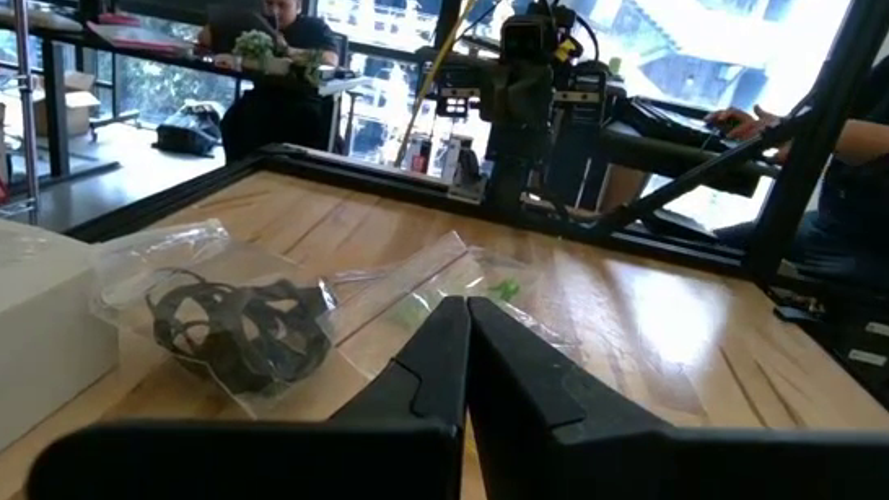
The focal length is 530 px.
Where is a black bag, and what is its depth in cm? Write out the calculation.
Location: (188, 134)
Edge pixels: (188, 103), (188, 153)
Size in the image = 153 - 103 = 50 px
Real size ≈ 36.3 cm
Depth = focal length × real size / size in the image = 530 × 36.3 / 50 = 384.8 cm
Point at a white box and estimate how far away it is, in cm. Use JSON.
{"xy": [2, 347], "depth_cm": 25.2}
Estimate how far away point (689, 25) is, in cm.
266.1
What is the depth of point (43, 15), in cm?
261.4
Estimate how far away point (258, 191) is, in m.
0.682
